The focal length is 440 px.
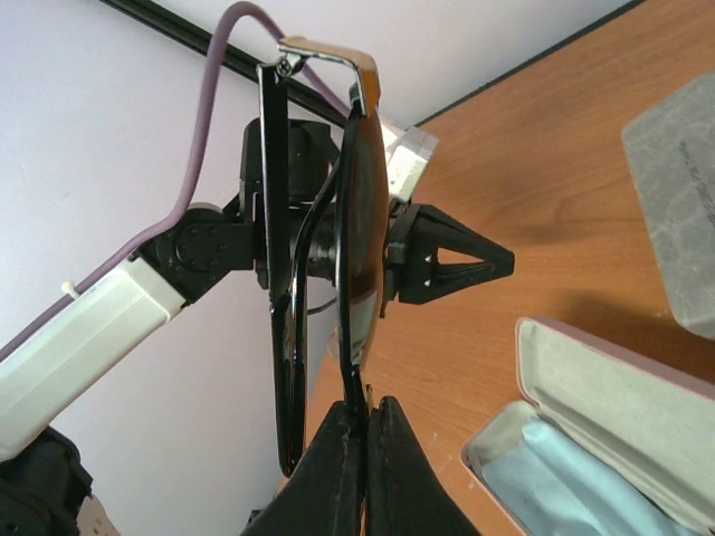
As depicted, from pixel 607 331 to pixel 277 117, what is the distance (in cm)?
30.1

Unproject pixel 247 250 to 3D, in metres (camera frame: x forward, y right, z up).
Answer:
(0.333, -0.083, 0.012)

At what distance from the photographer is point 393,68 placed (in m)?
0.639

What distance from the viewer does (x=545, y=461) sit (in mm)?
293

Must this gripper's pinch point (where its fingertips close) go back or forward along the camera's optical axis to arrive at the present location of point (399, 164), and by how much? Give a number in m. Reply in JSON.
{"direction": "forward", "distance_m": 0.195}

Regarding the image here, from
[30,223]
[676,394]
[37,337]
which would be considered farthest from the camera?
[30,223]

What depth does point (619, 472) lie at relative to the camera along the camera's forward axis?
252 mm

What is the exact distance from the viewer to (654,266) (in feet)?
0.961

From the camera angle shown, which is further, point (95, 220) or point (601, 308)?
point (95, 220)

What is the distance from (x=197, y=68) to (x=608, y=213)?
2.229 feet

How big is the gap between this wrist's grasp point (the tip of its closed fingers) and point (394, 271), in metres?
0.233

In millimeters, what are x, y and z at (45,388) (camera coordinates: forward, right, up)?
(315, -227, -89)

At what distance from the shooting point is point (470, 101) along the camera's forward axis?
605mm

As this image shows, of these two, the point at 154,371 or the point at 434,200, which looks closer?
the point at 434,200

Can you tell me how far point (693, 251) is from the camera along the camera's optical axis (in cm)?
24.0

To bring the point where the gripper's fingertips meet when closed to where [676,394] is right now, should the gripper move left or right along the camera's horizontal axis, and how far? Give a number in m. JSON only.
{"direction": "right", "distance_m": 0.159}

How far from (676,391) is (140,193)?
2.377ft

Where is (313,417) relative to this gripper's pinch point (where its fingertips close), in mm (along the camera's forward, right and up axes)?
(587, -70, -204)

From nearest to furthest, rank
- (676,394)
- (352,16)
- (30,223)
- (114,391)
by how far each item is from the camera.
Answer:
(676,394)
(352,16)
(30,223)
(114,391)

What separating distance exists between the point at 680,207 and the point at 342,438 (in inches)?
10.75

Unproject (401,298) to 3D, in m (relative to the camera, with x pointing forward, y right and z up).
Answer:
(0.337, 0.034, -0.025)

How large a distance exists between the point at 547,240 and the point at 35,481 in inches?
18.03

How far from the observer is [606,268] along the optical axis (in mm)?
325

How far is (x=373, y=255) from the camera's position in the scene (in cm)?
9.2

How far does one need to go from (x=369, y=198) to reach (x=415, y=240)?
228mm

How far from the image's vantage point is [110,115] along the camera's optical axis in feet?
2.243

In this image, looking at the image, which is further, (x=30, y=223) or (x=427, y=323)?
(x=30, y=223)
